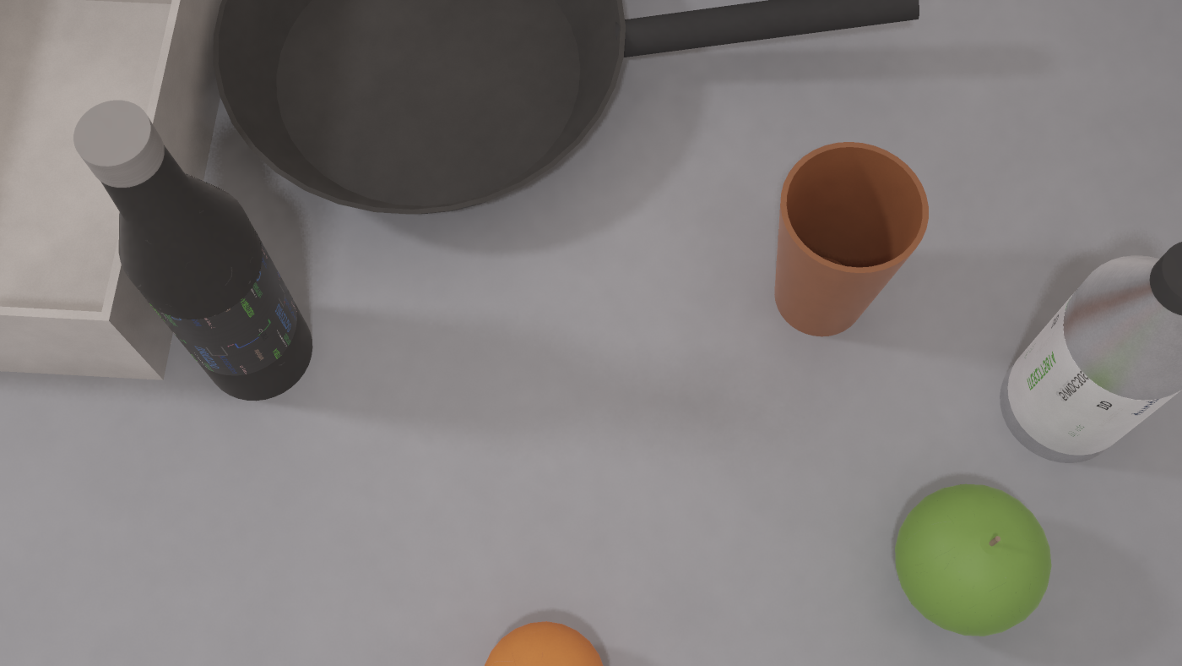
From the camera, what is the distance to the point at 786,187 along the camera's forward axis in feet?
2.043

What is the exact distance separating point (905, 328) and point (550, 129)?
239 mm

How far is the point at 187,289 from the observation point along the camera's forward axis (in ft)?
1.849

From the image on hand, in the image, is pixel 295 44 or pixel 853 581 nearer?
pixel 853 581

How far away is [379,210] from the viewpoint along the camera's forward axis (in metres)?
0.689

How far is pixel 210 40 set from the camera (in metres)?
0.747

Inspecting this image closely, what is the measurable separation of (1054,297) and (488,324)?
32.2cm

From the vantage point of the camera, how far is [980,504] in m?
0.606

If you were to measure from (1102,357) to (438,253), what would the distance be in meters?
0.361

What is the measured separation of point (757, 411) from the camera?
691mm

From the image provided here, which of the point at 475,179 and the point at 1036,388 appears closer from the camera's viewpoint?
the point at 1036,388

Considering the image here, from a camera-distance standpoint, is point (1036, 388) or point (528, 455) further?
point (528, 455)

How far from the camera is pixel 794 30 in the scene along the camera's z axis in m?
0.722

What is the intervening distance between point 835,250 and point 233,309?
331mm

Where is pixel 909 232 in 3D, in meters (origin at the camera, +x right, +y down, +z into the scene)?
(0.160, -0.051, 0.634)

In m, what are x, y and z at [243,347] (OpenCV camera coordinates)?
(-0.174, 0.007, 0.630)

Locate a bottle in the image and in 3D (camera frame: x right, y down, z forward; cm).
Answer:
(196,258), at (-17.4, -3.3, 55.4)

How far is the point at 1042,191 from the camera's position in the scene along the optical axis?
74.2cm
